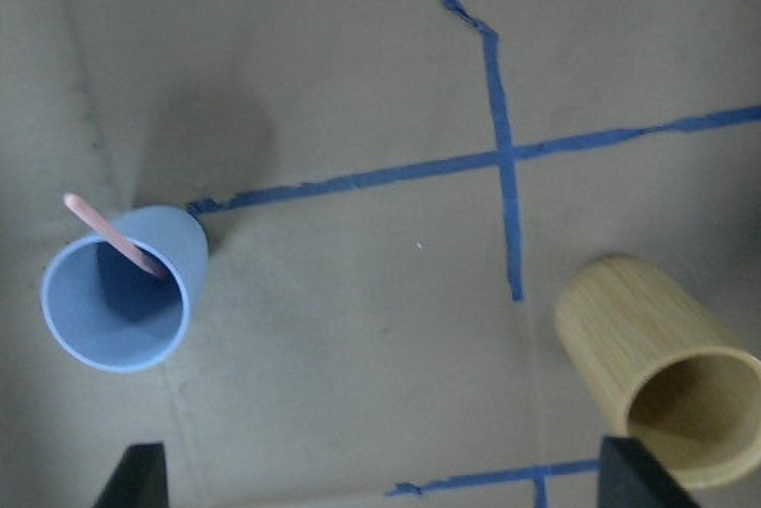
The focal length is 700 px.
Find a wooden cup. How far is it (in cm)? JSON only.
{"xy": [674, 383], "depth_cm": 43.1}
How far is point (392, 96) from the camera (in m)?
0.44
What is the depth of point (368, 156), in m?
0.45
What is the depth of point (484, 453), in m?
0.51
